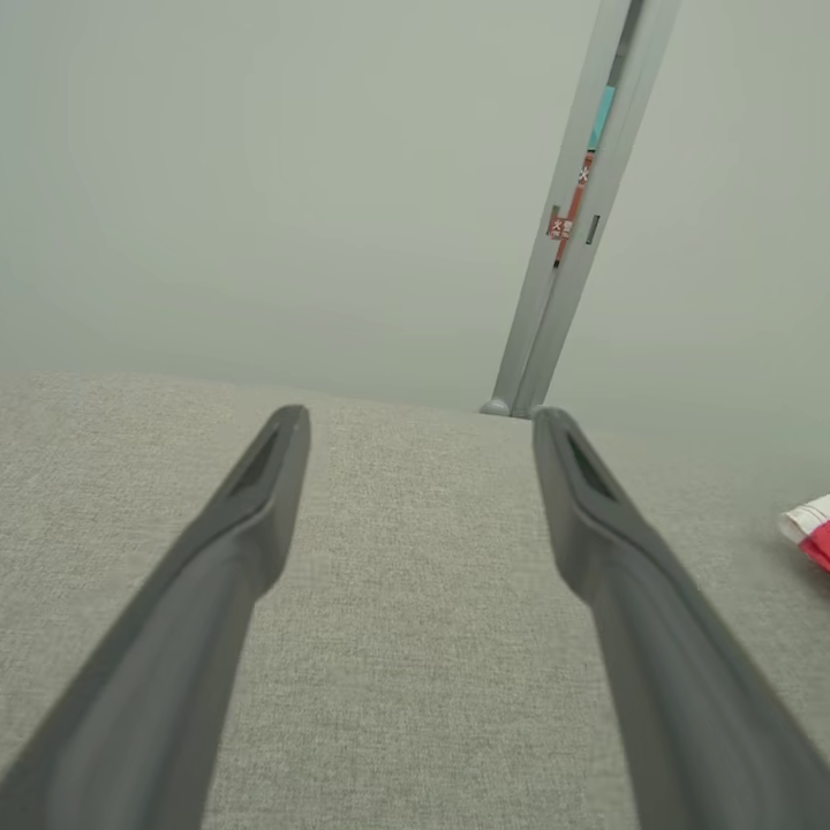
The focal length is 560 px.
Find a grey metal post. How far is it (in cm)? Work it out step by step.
Pixel: (548, 312)
Edges: (547, 197), (607, 215)
Span in pixels = sqrt((607 - 547)^2 + (215 - 197)^2) = 63 px
Actual span: about 7.6 cm
Depth = focal length * actual span / span in pixels = 560 * 7.6 / 63 = 67.6 cm
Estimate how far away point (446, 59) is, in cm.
58.6
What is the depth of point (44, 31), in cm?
56.0
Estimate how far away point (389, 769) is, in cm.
19.3
